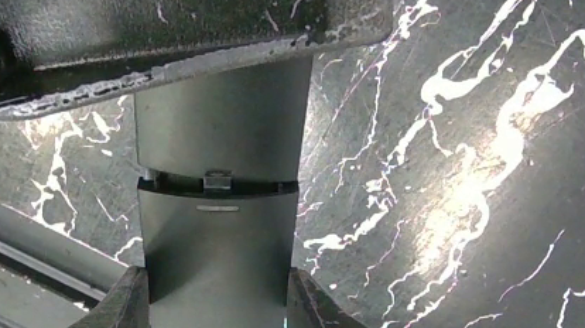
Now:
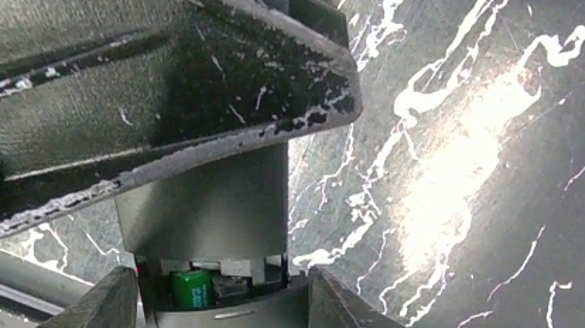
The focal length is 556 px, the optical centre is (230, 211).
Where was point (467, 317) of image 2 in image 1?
[475, 317]
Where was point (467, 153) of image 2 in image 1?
[491, 146]
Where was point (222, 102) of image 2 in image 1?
[258, 7]
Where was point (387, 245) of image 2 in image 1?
[401, 235]
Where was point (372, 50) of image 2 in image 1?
[404, 31]
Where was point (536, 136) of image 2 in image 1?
[564, 134]
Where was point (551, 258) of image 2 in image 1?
[568, 263]
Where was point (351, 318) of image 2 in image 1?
on the gripper
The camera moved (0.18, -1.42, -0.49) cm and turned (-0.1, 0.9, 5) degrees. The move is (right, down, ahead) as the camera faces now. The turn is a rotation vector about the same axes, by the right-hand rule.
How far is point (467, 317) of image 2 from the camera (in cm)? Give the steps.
Same point in image 1: (475, 317)
Lens distortion: small
Corrected for the turn = (475, 317) rotated by (0.1, -0.9, -5) degrees = (473, 294)
Disparity in y = 294 − 317 = -23 px
Pixels from centre = 294 − 211 = 83 px
Depth = (focal length × move down − pixels from centre × move ahead) / disparity = (556 × (-1.42) − 83 × (-0.49)) / (-23) = (-789.52 − (-40.67)) / (-23) = -748.85 / (-23) = 32.6 cm
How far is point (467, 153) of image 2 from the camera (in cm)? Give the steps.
Same point in image 1: (491, 146)
Lens distortion: small
Corrected for the turn = (491, 146) rotated by (0.1, -0.9, -5) degrees = (474, 124)
Disparity in y = 124 − 153 = -29 px
Pixels from centre = 124 − 211 = -87 px
Depth = (focal length × move down − pixels from centre × move ahead) / disparity = (556 × (-1.42) − (-87) × (-0.49)) / (-29) = (-789.52 − 42.63) / (-29) = -832.15 / (-29) = 28.7 cm
